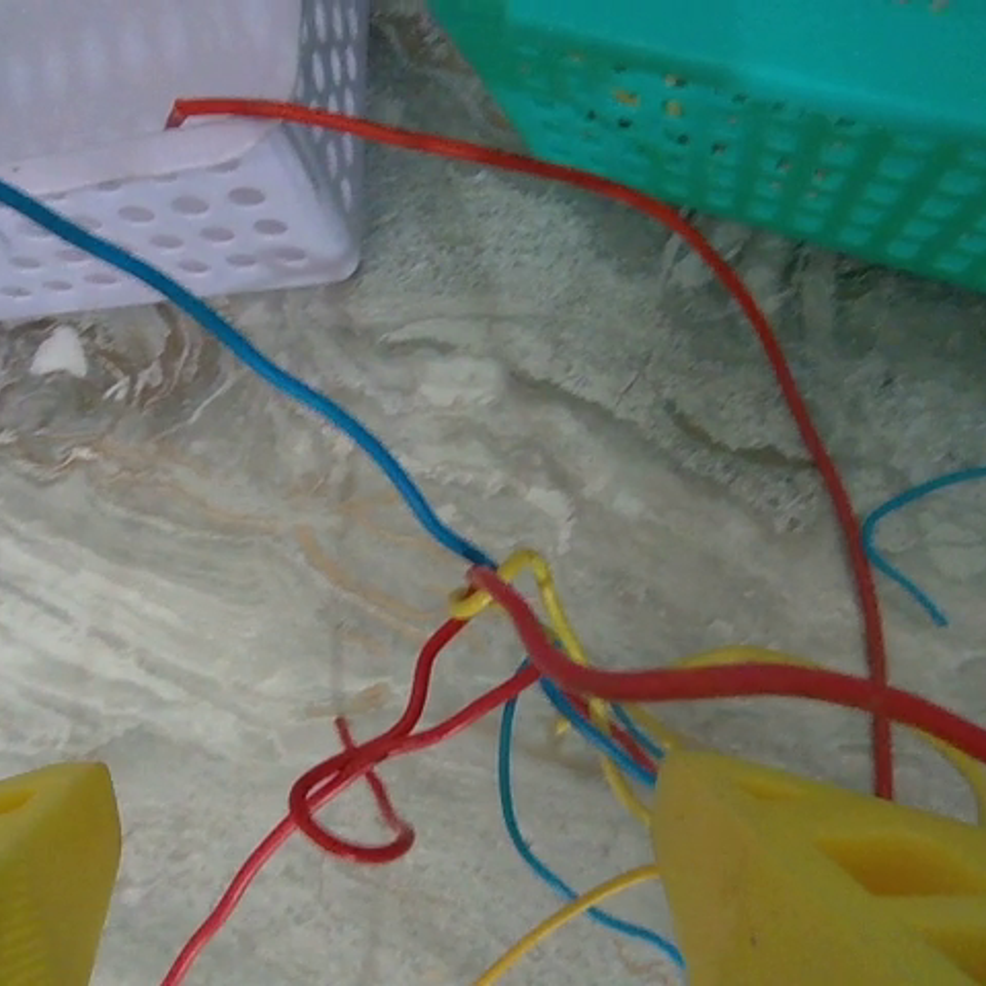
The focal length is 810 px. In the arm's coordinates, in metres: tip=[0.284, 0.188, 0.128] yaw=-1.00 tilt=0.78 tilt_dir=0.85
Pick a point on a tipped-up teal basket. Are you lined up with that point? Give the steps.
Tipped-up teal basket: pixel (746, 81)
Spot straight below the gripper: (506, 766)
Offset right in the image ≈ 0.054 m
Offset up in the image ≈ 0.095 m
Image right, in the arm's axes = (cos(yaw), sin(yaw)) = (cos(-1.00), sin(-1.00)) = (0.540, -0.841)
Image up, in the arm's axes = (-sin(yaw), cos(yaw)) = (0.841, 0.540)
Move = offset right × image right + offset up × image up = 0.054 × (0.540, -0.841) + 0.095 × (0.841, 0.540) = (0.109, 0.006) m
Target = tip + move = (0.284, 0.188) + (0.109, 0.006) = (0.393, 0.194) m
Distance to move = √(0.109² + 0.006²) = 0.109 m
Lined up (within 0.02 m)? 0.109 ≥ 0.02, so no
